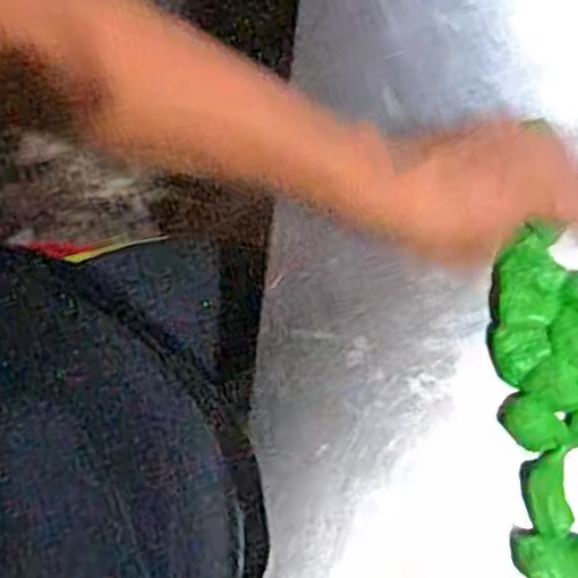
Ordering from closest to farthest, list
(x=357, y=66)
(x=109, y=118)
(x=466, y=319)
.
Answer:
(x=109, y=118) → (x=466, y=319) → (x=357, y=66)

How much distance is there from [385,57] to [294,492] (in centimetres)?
31.0

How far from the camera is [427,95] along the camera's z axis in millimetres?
564

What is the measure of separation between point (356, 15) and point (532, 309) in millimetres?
254

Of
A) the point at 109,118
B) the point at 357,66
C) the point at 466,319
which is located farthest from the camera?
the point at 357,66

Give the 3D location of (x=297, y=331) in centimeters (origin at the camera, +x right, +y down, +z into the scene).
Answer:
(0.7, 2.7, 53.6)

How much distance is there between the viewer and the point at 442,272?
0.529 metres

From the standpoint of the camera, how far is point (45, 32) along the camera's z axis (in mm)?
333

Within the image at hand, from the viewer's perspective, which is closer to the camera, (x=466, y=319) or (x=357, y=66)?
(x=466, y=319)

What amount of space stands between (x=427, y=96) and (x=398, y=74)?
0.028m

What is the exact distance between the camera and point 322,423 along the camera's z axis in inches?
20.50

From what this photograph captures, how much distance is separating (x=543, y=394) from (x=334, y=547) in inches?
6.39

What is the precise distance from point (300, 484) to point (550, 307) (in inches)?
7.63

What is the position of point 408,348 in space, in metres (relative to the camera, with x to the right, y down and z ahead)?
(0.080, 0.038, 0.526)

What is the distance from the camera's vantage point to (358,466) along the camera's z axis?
518mm

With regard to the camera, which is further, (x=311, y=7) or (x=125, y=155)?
(x=311, y=7)

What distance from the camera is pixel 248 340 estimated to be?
0.451 m

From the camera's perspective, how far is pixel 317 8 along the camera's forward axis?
1.919 feet

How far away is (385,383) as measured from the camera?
0.523 m

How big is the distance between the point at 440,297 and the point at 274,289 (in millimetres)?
110

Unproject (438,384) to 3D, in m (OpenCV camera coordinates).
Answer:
(0.099, 0.062, 0.524)

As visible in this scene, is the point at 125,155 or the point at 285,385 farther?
the point at 285,385

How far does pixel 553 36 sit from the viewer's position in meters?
0.554
